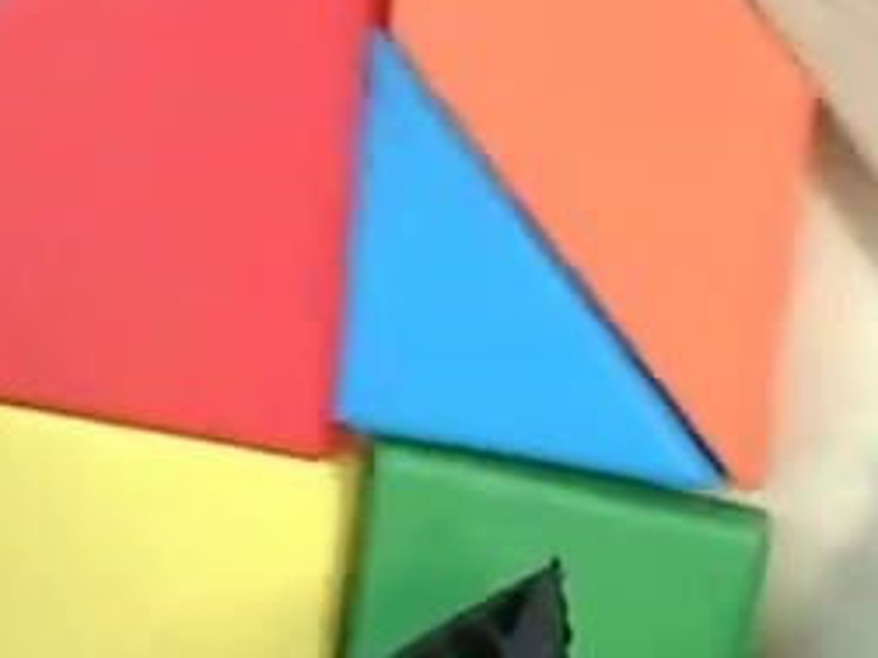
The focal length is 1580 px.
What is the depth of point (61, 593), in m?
0.134
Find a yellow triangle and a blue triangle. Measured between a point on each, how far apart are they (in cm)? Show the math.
Yellow triangle: at (106, 603), depth ~ 13.4 cm
Blue triangle: at (480, 344), depth ~ 12.4 cm
Difference across the image ~ 3.9 cm
Depth difference = 13.4 - 12.4 = 1.0 cm
Distance = sqrt(difference across the image**2 + depth difference**2) = sqrt(3.9**2 + 1.0**2) = 4.0 cm
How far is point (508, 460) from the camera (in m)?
0.127
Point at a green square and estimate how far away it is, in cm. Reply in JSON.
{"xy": [659, 568], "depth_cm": 12.5}
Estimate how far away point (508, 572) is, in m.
0.127
